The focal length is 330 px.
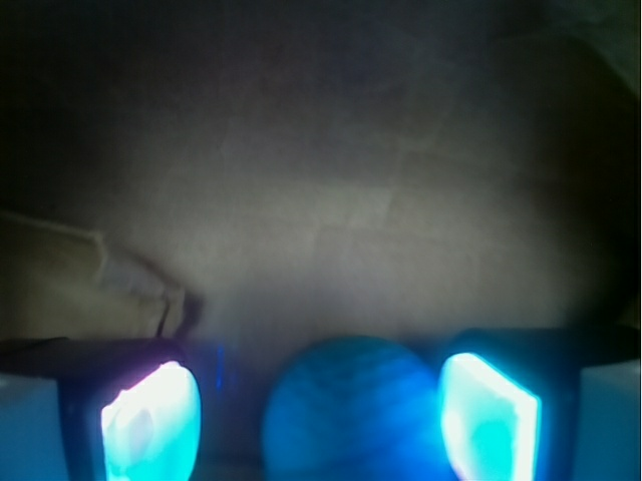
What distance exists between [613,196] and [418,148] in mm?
65

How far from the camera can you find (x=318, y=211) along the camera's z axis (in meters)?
0.090

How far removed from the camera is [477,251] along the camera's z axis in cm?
9.1

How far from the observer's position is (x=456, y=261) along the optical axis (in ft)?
0.297

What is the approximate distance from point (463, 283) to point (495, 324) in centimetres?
1.4

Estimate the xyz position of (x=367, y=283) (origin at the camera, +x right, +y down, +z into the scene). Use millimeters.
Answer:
(17, 10, 91)

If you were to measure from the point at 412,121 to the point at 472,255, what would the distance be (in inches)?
1.58

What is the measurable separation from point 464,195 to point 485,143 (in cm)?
1.6

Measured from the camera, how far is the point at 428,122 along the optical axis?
8.8 centimetres

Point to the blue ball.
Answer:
(351, 413)

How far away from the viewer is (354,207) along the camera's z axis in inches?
3.54

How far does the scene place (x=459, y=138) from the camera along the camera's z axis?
90mm

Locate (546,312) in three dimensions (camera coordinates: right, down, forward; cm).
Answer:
(6.8, 1.9, 8.9)

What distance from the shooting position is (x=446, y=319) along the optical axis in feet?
0.292

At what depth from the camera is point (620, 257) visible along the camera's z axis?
92 mm
